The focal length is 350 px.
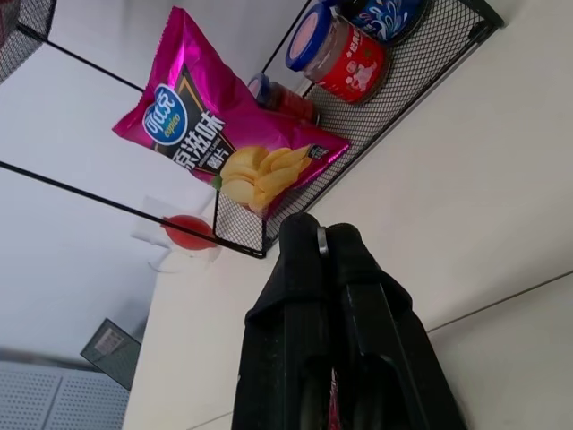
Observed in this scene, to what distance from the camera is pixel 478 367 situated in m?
0.17

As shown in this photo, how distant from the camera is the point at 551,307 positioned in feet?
0.49

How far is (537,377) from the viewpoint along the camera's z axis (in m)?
0.14

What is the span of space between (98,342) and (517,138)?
1.18m

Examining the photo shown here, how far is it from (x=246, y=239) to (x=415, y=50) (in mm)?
246

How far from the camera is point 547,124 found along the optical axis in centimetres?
17.8

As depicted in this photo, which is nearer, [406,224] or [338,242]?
[338,242]

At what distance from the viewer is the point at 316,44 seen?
283mm

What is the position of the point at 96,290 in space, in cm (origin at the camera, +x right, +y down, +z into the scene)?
(-51.7, 20.5, 96.8)

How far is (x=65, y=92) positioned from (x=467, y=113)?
1.717 feet

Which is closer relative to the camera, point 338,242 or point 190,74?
point 338,242

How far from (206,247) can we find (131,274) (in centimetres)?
46.1

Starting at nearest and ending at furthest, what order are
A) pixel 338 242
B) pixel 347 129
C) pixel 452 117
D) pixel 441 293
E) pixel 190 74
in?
pixel 338 242, pixel 441 293, pixel 452 117, pixel 190 74, pixel 347 129

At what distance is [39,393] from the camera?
1272 mm

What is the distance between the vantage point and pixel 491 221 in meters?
0.18

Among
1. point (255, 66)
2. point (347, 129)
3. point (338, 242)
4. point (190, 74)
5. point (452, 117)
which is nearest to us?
point (338, 242)

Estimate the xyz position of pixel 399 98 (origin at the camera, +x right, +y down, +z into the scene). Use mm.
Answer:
(95, -95, 283)

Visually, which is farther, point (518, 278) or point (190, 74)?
point (190, 74)

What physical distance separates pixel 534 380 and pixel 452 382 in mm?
37

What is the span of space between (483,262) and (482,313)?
26 millimetres

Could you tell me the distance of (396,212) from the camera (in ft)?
0.81

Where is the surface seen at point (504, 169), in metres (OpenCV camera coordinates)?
(0.120, -0.026, 0.189)

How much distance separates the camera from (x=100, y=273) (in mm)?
895
